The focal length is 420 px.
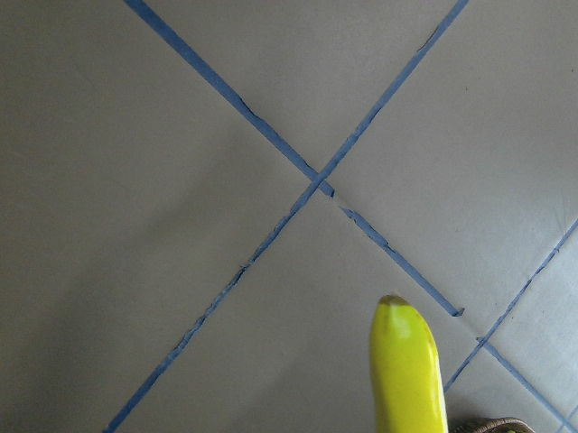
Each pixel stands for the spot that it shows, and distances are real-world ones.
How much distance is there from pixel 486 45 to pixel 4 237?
486 mm

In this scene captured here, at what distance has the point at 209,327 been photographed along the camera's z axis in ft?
1.347

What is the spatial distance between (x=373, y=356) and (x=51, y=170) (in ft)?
0.859

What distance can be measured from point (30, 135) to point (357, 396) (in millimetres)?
458

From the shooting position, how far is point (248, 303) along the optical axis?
0.421 metres

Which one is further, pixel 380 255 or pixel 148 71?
pixel 380 255

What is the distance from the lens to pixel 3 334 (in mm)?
332

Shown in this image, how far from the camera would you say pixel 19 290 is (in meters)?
0.328

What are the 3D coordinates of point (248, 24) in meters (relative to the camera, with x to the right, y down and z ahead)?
(-0.033, -0.157, 0.339)

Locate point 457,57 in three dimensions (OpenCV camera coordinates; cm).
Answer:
(17.5, -16.9, 43.6)

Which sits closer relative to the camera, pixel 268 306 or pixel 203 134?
pixel 203 134

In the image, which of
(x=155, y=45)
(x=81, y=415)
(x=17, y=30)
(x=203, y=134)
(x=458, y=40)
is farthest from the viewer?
(x=458, y=40)

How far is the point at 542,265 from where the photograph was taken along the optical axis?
617mm

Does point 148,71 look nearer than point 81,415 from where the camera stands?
Yes

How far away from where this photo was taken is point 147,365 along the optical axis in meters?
0.395

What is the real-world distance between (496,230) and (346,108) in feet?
0.944

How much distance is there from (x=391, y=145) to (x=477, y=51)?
13.8 centimetres

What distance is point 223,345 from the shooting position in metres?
0.424

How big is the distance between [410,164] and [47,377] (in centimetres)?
40.1

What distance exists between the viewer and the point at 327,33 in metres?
0.369

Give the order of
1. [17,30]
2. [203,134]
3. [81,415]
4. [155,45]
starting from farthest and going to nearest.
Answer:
[81,415] > [203,134] > [155,45] > [17,30]

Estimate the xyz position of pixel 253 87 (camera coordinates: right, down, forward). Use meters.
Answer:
(-0.031, -0.112, 0.356)

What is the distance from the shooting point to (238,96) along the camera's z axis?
0.354 metres
